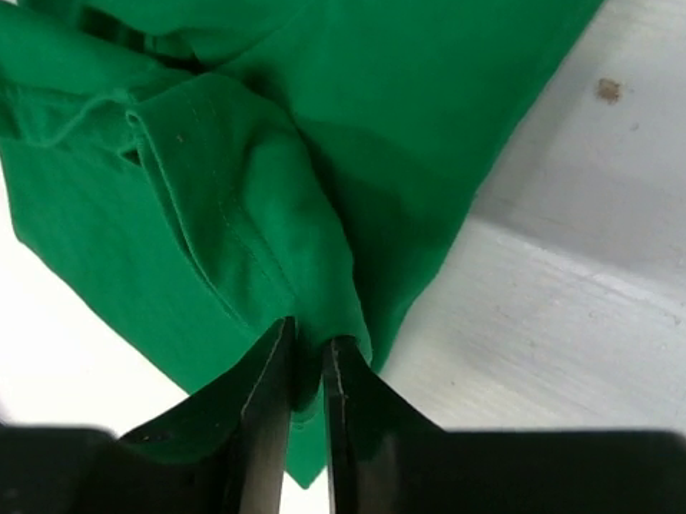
Q: What's the depth of point (79,133) in this frame?
A: About 8.3 inches
Q: Is it point (440,138) or point (420,513) that's farther from the camera?
A: Point (440,138)
Q: How far is point (171,191) from me, looking through this camera?
A: About 6.5 inches
